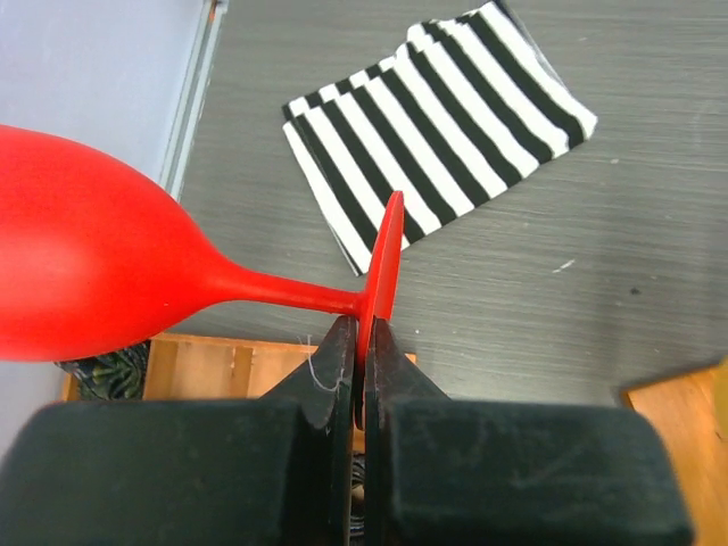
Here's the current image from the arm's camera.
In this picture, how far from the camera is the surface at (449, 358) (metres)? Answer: approximately 0.439 metres
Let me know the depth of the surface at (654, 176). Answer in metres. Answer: approximately 0.444 metres
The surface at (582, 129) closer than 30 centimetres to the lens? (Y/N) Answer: N
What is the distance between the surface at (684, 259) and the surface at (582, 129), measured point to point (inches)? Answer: approximately 6.3 inches
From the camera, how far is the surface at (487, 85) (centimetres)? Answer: approximately 47.6 centimetres
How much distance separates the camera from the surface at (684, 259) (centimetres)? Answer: approximately 42.6 centimetres
